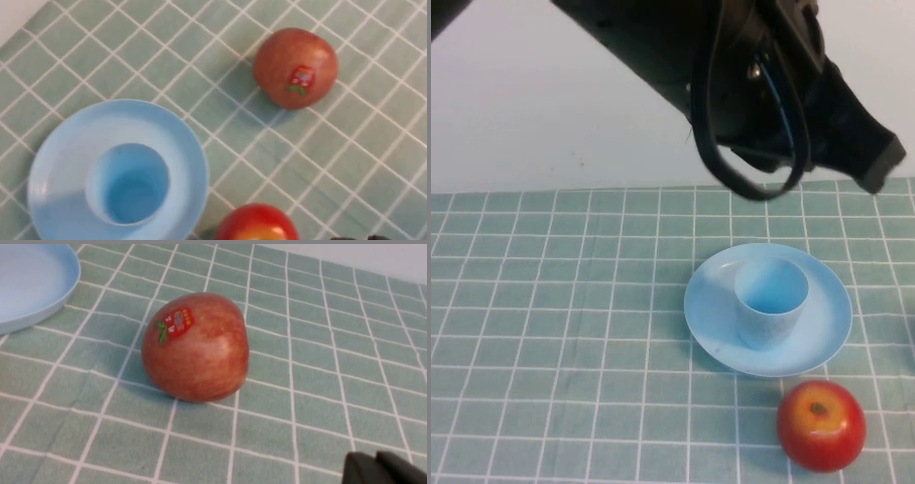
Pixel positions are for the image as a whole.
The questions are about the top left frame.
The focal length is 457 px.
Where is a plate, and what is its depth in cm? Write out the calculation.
Pixel: (59, 218)
Opposite edges: (28, 200), (207, 172)
Size in the image = sqrt((207 - 28)^2 + (200 - 172)^2) = 181 px
Actual size ≈ 19.2 cm
Distance from the camera = focal length * actual size / size in the image = 457 * 19.2 / 181 = 48.5 cm
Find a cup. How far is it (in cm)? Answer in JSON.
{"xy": [128, 185], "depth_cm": 47.3}
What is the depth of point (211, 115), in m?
0.519
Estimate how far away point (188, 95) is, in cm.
52.7
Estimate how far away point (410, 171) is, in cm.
49.6
